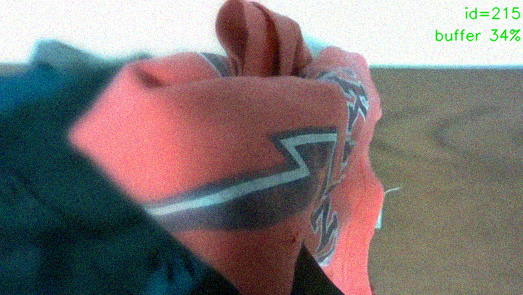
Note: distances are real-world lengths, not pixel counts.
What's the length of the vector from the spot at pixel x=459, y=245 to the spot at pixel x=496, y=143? 13.6 centimeters
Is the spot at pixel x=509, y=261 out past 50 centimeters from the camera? no
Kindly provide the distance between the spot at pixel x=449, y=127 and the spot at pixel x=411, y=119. 4.5 centimeters
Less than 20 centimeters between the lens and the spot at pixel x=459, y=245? no
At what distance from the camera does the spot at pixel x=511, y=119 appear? 32.4 centimeters
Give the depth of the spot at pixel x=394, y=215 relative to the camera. 29.2 centimeters
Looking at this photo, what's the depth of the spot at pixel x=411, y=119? 33.1 centimeters
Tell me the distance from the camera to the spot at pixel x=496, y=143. 31.5 centimeters
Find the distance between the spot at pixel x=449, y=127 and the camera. 32.5 centimeters
